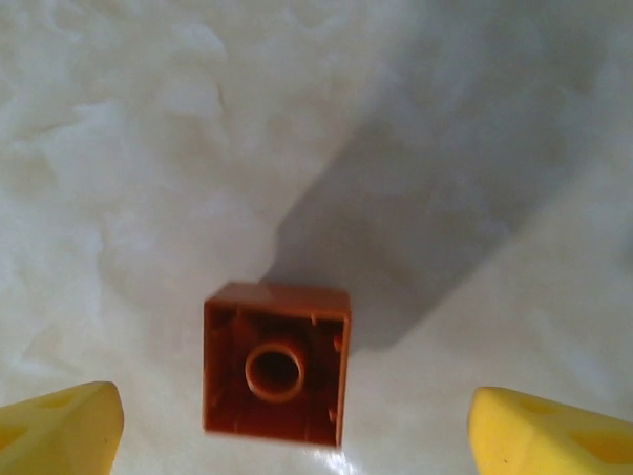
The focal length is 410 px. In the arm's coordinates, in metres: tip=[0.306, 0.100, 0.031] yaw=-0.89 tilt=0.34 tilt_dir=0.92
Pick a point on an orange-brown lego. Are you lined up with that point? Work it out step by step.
Orange-brown lego: pixel (276, 363)
Spot straight below the gripper: (294, 406)
Error right in the picture ≈ -0.004 m
Error up in the picture ≈ 0.009 m
Picture right, in the arm's axes = (cos(yaw), sin(yaw)) = (cos(-0.89), sin(-0.89)) = (0.629, -0.777)
Picture up, in the arm's axes = (-sin(yaw), cos(yaw)) = (0.777, 0.629)
Move = error right * picture right + error up * picture up = -0.004 * (0.629, -0.777) + 0.009 * (0.777, 0.629) = (0.004, 0.009) m
Goal = tip + move = (0.306, 0.100) + (0.004, 0.009) = (0.310, 0.109) m
Length of the move = sqrt(0.004^2 + 0.009^2) = 0.010 m
Lined up (within 0.02 m)? 0.010 < 0.02, so yes
